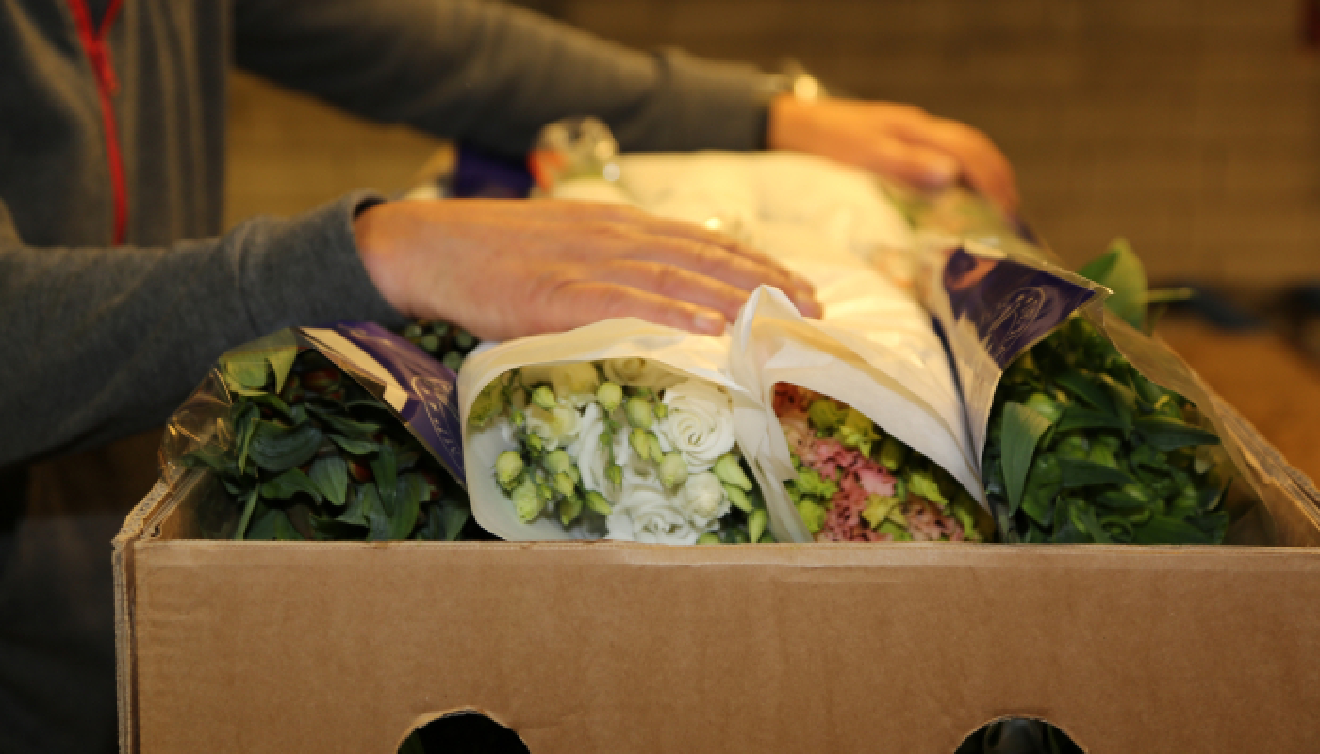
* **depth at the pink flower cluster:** 49.4 centimetres
